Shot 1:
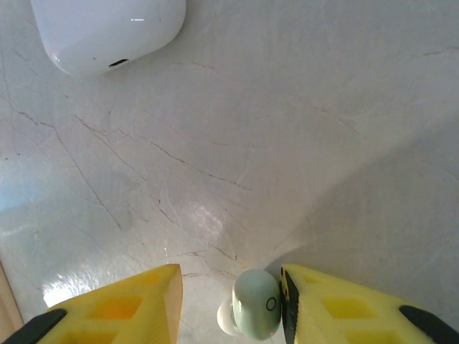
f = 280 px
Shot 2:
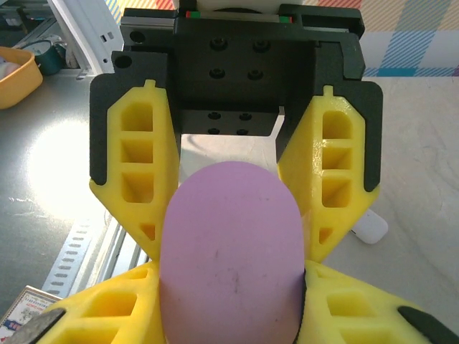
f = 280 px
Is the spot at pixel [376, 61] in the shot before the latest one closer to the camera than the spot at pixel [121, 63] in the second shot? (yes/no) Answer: yes
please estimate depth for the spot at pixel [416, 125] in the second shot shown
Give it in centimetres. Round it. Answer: roughly 53 centimetres
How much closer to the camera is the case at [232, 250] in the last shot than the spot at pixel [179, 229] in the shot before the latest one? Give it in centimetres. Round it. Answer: 3 centimetres
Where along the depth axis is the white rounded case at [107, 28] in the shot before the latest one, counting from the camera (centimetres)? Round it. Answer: roughly 9 centimetres
